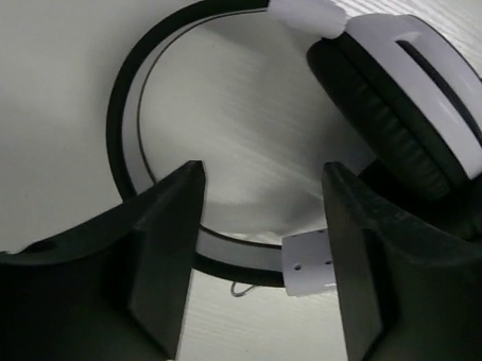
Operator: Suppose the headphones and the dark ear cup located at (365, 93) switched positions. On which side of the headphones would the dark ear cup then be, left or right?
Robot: Right
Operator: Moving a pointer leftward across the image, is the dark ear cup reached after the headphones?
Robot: Yes
